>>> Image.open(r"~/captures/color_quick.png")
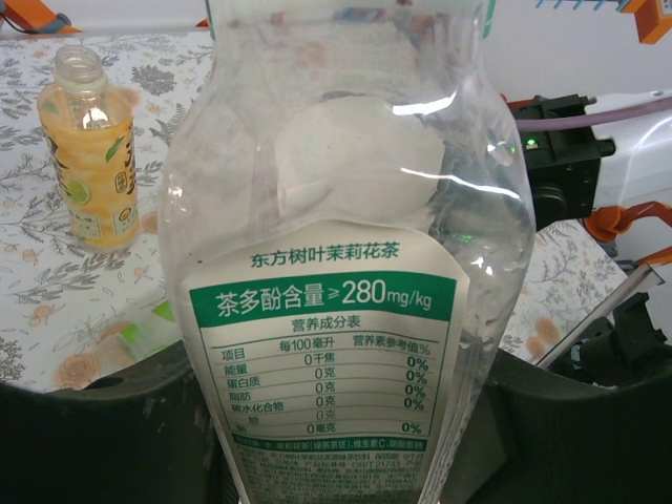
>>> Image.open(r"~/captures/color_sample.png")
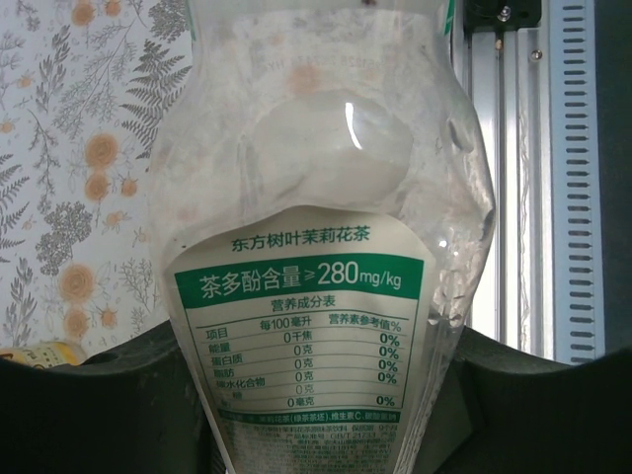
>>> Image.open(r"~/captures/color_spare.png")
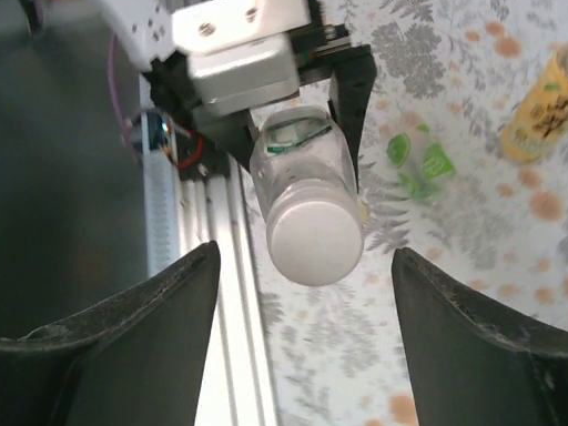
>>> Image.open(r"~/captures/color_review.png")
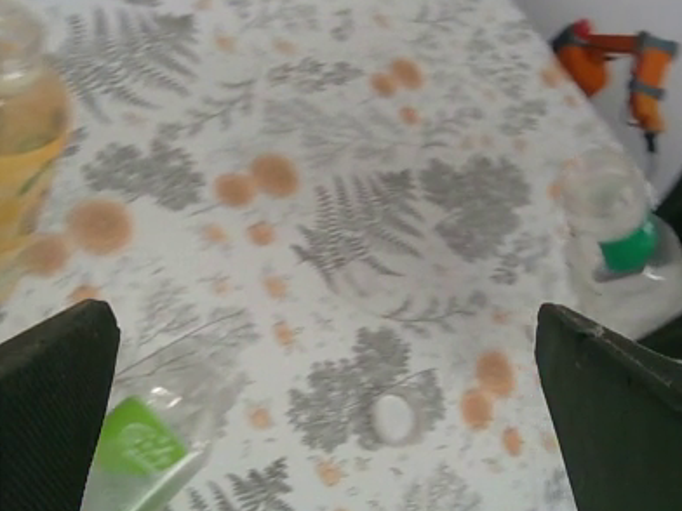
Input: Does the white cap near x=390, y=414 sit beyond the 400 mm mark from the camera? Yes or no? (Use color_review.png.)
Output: Yes
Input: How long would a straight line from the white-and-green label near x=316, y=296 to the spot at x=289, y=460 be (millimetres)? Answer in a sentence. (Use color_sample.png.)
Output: A string stretched from the white-and-green label near x=316, y=296 to the spot at x=289, y=460 would measure 43 mm.
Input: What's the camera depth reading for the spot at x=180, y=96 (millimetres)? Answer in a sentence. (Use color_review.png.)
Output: The estimated depth of the spot at x=180, y=96 from the camera is 523 mm.
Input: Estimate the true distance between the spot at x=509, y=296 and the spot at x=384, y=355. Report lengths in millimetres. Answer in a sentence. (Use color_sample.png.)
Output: The spot at x=384, y=355 lies at a distance from the spot at x=509, y=296 of about 323 mm.
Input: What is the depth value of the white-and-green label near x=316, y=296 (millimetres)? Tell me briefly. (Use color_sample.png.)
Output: The white-and-green label near x=316, y=296 sits 65 mm from the camera.
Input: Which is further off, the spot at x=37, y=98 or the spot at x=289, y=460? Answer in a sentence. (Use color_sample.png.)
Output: Of the spot at x=37, y=98 and the spot at x=289, y=460, the more remote from the camera is the spot at x=37, y=98.
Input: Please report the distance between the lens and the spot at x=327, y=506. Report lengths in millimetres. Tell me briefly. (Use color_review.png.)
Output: The depth of the spot at x=327, y=506 is 439 mm.
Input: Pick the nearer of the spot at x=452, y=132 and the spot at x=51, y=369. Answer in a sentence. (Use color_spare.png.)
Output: Comparing the spot at x=452, y=132 and the spot at x=51, y=369, the smaller distance from the camera belongs to the spot at x=51, y=369.
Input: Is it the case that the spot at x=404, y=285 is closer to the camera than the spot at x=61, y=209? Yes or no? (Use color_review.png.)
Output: No
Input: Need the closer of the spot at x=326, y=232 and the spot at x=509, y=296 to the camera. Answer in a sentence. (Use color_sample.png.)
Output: Out of the spot at x=326, y=232 and the spot at x=509, y=296, closest to the camera is the spot at x=326, y=232.
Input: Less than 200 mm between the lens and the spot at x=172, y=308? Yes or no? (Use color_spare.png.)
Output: Yes
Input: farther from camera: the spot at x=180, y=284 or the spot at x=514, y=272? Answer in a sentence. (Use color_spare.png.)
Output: Of the pair the spot at x=180, y=284 and the spot at x=514, y=272, the one farther out is the spot at x=514, y=272.
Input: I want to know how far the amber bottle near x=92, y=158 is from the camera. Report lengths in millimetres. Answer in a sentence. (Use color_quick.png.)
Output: The amber bottle near x=92, y=158 has a depth from the camera of 312 mm.
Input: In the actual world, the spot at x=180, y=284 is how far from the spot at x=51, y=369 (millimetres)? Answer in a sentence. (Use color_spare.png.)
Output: The spot at x=51, y=369 lies at a distance from the spot at x=180, y=284 of about 52 mm.
